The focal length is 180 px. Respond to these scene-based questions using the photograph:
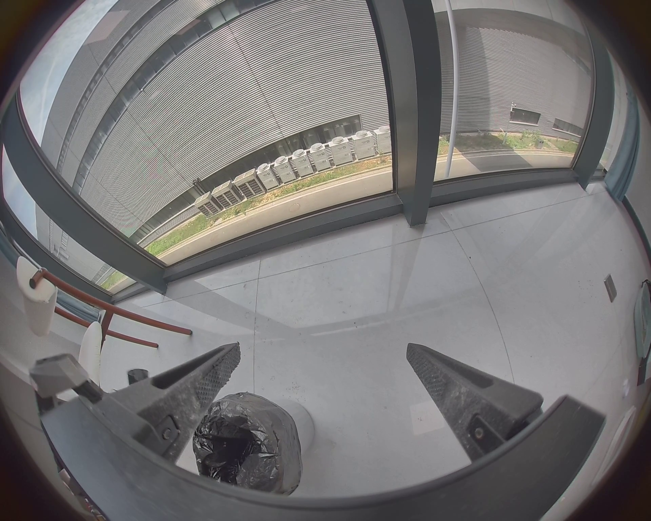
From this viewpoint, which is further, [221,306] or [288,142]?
[221,306]

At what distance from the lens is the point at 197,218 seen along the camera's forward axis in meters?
0.68

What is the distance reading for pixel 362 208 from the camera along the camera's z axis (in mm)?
676

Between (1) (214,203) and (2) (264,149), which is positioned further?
(1) (214,203)

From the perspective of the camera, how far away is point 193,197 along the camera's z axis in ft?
1.96

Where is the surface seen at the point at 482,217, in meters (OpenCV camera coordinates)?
(0.638, -0.179, 0.547)

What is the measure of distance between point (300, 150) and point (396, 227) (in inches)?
17.60

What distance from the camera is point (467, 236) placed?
53.4cm

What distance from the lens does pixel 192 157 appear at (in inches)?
18.47

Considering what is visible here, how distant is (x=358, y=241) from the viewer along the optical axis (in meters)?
0.66

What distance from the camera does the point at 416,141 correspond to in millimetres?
364

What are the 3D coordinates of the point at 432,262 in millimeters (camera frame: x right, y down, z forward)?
(363, 3, 533)

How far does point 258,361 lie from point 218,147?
733 millimetres

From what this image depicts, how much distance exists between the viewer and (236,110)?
0.38 metres

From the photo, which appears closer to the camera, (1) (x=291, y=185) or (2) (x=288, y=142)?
(2) (x=288, y=142)

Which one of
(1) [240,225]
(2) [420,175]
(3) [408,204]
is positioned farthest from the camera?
(1) [240,225]

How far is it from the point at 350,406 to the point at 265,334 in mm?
361

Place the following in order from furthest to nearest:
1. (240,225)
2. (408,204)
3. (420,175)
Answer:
(240,225), (408,204), (420,175)

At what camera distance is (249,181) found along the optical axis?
594mm

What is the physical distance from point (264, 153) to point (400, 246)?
0.57m

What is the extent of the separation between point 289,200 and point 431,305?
0.64 metres

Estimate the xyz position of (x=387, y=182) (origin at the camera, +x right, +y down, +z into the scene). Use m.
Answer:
(0.255, -0.321, 0.656)

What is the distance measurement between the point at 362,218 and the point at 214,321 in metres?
0.77
